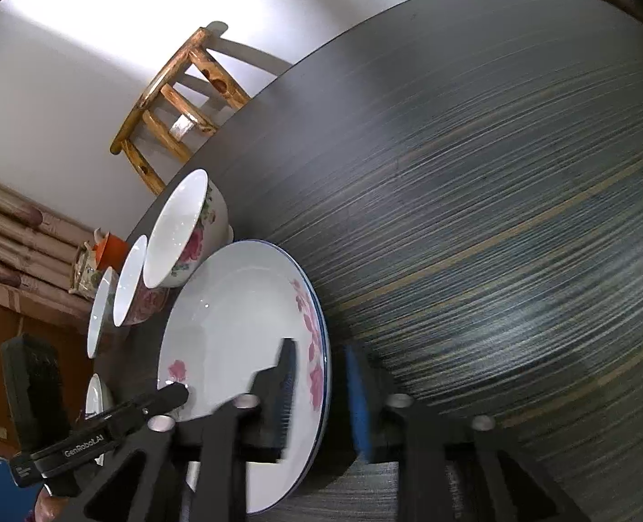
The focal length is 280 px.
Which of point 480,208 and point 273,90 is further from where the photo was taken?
point 273,90

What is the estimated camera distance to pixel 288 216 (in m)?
0.202

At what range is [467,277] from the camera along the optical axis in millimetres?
110

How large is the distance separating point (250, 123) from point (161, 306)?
0.844 ft

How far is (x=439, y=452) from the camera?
0.051 metres

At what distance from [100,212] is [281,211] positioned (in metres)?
0.963

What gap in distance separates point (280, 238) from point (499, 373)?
159mm

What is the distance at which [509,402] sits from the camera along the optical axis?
0.080 m

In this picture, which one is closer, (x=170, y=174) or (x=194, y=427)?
(x=194, y=427)

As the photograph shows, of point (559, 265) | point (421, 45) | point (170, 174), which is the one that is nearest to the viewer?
point (559, 265)

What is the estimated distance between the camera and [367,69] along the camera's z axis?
0.740ft

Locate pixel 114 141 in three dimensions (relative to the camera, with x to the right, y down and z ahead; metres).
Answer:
(-0.532, -0.317, 0.530)

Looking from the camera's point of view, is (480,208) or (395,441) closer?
(395,441)

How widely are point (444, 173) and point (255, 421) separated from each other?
0.143 meters

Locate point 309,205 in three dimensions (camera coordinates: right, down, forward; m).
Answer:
(-0.008, -0.039, 0.192)

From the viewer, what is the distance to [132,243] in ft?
1.761

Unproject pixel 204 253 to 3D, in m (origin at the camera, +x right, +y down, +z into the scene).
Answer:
(-0.089, -0.006, 0.200)

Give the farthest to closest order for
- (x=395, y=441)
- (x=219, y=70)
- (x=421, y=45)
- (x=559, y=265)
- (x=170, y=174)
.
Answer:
(x=170, y=174)
(x=219, y=70)
(x=421, y=45)
(x=559, y=265)
(x=395, y=441)

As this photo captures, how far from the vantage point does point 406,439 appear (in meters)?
0.058

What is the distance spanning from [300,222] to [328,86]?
0.551 ft

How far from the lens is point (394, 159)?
6.35 inches

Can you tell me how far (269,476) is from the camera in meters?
0.113

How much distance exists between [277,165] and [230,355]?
166 millimetres
